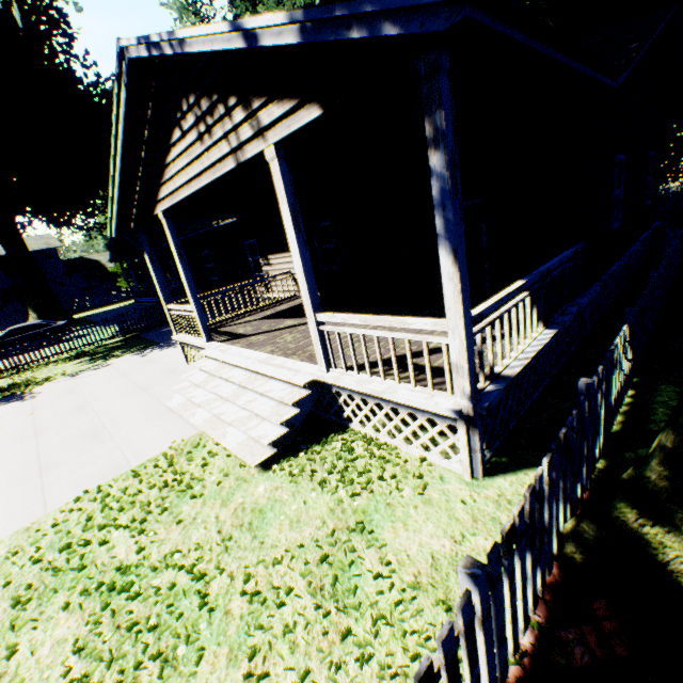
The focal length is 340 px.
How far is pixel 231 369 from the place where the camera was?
770cm

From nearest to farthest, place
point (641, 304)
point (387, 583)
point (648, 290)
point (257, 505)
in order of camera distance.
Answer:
point (387, 583) → point (257, 505) → point (641, 304) → point (648, 290)

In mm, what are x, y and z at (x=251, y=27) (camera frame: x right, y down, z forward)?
(-884, -3081, 3348)

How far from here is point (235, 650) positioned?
118 inches

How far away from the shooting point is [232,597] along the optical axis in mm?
3461

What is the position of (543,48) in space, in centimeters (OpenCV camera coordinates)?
(179, -260, 303)

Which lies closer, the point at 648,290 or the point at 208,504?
the point at 208,504

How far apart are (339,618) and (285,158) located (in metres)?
5.37

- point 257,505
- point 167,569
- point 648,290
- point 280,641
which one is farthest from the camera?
point 648,290

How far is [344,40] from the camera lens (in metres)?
2.83

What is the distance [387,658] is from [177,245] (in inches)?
348

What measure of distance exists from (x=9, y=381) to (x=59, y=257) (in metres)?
37.6

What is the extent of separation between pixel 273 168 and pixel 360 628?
5363 mm

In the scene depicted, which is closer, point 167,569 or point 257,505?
point 167,569

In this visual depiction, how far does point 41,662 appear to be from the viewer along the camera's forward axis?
127 inches

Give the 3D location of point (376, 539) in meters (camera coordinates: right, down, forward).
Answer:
(0.38, 2.16, 3.73)

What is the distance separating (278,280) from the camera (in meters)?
13.6

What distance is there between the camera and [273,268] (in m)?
14.7

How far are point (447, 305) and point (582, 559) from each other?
8.49ft

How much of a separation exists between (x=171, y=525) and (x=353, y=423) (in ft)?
9.75

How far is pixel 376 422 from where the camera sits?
5.36 meters

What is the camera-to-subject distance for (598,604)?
278 centimetres

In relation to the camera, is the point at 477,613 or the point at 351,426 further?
the point at 351,426
